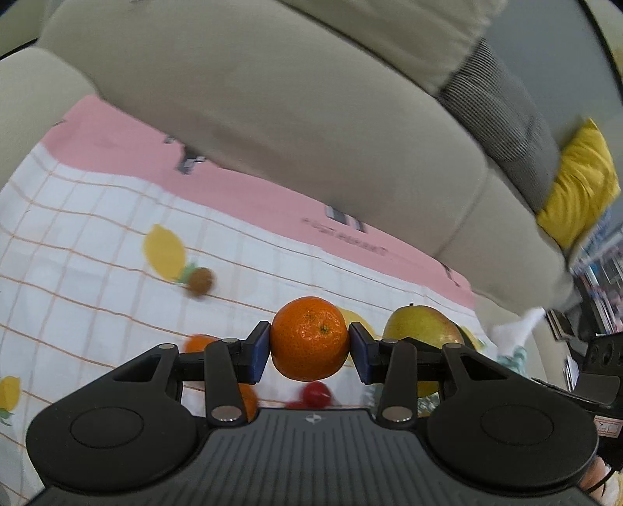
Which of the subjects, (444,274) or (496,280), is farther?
(496,280)

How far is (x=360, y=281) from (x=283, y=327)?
11.78 inches

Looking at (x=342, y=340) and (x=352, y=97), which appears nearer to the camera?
(x=342, y=340)

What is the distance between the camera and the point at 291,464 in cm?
4.6

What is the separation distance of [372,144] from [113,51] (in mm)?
474

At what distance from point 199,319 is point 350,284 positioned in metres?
0.217

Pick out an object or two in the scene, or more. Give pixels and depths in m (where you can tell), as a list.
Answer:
- orange mandarin [310,338]: 0.128 m
- red fruit [316,393]: 0.255 m
- beige sofa backrest [292,129]: 0.424 m
- yellow cushion [580,187]
- brown kiwi [201,281]: 0.260 m
- checked cloth [97,218]: 0.245 m

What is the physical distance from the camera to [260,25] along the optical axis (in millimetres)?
329

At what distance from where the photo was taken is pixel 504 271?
2.327ft

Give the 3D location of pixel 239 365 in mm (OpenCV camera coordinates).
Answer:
(-27, 38, 99)

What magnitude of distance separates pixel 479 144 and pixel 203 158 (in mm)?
572

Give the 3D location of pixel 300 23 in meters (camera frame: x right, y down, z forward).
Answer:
(-0.020, -0.377, 0.347)

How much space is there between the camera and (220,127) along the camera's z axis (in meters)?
0.399

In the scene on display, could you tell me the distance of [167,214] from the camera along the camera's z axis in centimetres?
29.8

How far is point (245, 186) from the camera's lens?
403mm

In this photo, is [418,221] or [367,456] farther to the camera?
[418,221]

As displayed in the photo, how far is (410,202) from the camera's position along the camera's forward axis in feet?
1.767

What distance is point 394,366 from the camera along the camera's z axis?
0.084 m
